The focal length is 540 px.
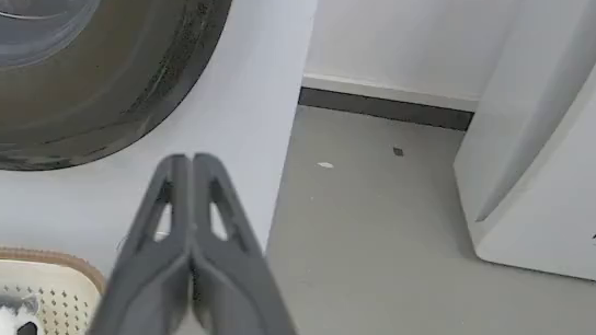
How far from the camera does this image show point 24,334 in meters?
0.48

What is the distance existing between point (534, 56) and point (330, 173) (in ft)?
1.15

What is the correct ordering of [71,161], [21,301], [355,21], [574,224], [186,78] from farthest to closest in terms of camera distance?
[355,21] → [574,224] → [21,301] → [71,161] → [186,78]

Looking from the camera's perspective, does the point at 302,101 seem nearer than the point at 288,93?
No

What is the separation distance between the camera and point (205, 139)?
0.50 meters

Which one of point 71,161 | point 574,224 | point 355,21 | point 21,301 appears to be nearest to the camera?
point 71,161

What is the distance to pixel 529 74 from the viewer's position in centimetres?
72.8

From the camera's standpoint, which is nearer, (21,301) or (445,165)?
(21,301)

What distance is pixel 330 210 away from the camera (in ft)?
2.85

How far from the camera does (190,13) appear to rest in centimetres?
37.5

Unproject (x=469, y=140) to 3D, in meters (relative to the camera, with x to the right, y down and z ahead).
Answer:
(0.260, -0.044, 0.910)

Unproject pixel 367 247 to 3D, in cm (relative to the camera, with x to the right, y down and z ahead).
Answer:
(9.6, 11.4, 82.1)

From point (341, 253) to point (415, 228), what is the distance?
0.13m

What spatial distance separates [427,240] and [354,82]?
32.9cm

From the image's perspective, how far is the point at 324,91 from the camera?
1049mm

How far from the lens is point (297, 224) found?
0.83m

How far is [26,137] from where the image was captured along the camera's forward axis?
45.5cm

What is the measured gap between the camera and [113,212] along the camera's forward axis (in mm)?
566

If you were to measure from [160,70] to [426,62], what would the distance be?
2.249ft

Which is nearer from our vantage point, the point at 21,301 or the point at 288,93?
the point at 288,93

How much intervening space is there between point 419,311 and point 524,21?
397mm

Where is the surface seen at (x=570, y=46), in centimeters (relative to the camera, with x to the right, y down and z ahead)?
(28.7, -13.2, 64.1)

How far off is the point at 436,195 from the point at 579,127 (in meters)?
0.31
